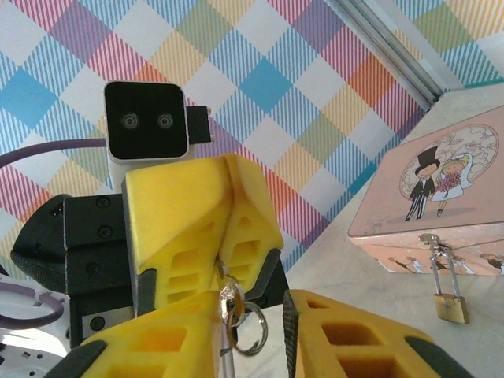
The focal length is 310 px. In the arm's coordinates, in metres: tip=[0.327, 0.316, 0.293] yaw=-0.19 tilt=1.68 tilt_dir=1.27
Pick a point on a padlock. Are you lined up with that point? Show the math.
Padlock: at (450, 305)
Spot straight below the gripper: (253, 306)
Error right in the image ~ 0.034 m
Error up in the image ~ 0.193 m
Image right, in the arm's axes = (cos(yaw), sin(yaw)) = (cos(-0.19), sin(-0.19)) = (0.982, -0.189)
Image up, in the arm's axes = (-sin(yaw), cos(yaw)) = (0.189, 0.982)
Move = error right * image right + error up * image up = 0.034 * (0.982, -0.189) + 0.193 * (0.189, 0.982) = (0.070, 0.183) m
Target = tip + move = (0.327, 0.316) + (0.070, 0.183) = (0.397, 0.499) m
Length of the move = sqrt(0.070**2 + 0.183**2) = 0.196 m
Lined up (within 0.02 m)? 0.196 >= 0.02, so no
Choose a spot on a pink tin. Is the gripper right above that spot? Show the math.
Pink tin: at (438, 184)
Spot straight below the gripper: (253, 306)
Error right in the image ~ 0.120 m
Error up in the image ~ 0.264 m
Image right, in the arm's axes = (cos(yaw), sin(yaw)) = (cos(-0.19), sin(-0.19)) = (0.982, -0.189)
Image up, in the arm's axes = (-sin(yaw), cos(yaw)) = (0.189, 0.982)
Move = error right * image right + error up * image up = 0.120 * (0.982, -0.189) + 0.264 * (0.189, 0.982) = (0.168, 0.237) m
Target = tip + move = (0.327, 0.316) + (0.168, 0.237) = (0.495, 0.553) m
Length of the move = sqrt(0.168**2 + 0.237**2) = 0.291 m
Lined up (within 0.02 m)? 0.291 >= 0.02, so no
